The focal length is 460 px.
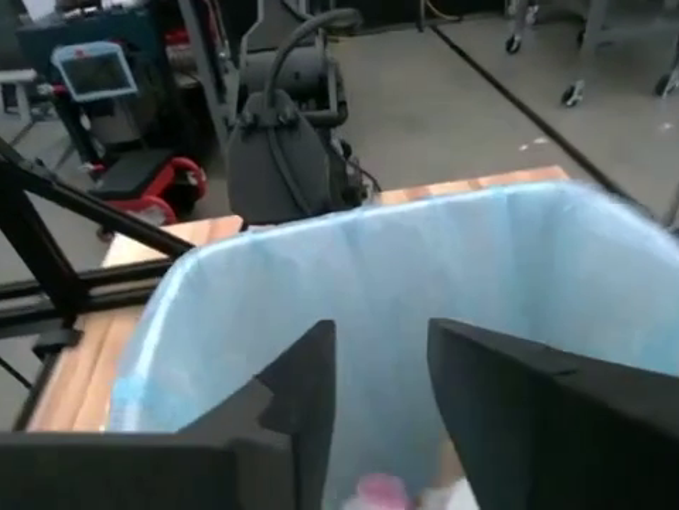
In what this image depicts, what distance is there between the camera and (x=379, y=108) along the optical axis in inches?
122.28

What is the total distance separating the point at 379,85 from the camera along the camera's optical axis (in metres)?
3.439

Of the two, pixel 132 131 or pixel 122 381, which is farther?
pixel 132 131

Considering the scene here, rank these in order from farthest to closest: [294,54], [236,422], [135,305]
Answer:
[135,305] → [294,54] → [236,422]

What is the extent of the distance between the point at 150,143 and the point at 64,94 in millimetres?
455

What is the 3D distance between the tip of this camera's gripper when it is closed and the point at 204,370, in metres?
0.115

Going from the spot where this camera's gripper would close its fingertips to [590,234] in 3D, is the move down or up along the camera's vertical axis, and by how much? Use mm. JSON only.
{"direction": "up", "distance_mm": 29}

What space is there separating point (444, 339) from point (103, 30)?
2.508m

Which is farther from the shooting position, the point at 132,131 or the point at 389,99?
the point at 389,99

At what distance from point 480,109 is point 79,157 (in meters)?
2.499

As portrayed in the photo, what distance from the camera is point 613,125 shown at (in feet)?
8.560

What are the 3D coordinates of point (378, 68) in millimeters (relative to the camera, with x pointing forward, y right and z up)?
(3757, 322, 1529)

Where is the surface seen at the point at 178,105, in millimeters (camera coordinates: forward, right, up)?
(2402, -846, 787)

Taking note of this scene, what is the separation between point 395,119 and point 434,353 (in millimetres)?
2992

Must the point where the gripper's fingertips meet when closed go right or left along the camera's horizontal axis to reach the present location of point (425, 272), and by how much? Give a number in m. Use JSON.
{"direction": "right", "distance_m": 0.033}

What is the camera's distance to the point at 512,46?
356.6 cm

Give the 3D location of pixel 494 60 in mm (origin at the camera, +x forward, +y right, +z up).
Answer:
(3630, 1235, 1548)

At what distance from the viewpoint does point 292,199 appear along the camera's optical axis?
263mm

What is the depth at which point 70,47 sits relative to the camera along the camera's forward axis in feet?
6.843

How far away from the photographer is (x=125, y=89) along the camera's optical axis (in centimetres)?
219.9

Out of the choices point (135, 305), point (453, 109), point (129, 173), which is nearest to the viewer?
point (135, 305)

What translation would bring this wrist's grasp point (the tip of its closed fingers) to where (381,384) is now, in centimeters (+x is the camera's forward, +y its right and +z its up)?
(14.9, 1.3, -5.4)

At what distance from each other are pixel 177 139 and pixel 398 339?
2.539 meters

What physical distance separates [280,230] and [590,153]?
2618 millimetres

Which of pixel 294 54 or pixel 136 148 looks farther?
pixel 136 148

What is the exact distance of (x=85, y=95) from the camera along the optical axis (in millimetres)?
2225

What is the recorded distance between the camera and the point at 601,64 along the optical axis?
3.318m
